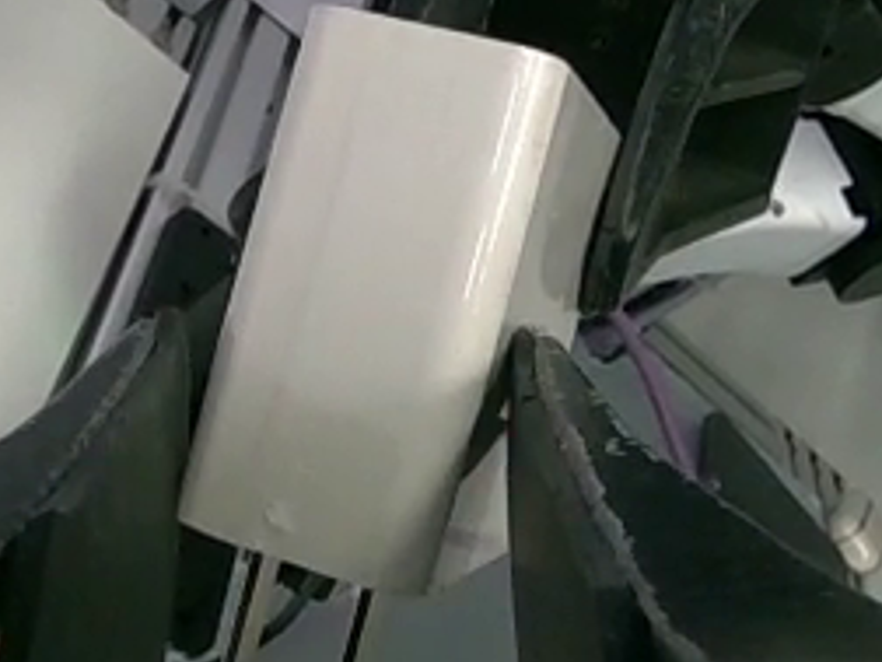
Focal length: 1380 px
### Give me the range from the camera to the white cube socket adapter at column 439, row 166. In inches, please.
5.5 in from the camera.

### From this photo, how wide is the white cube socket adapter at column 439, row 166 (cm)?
The white cube socket adapter at column 439, row 166: about 2.9 cm.

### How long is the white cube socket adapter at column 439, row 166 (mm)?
About 56 mm, I think.

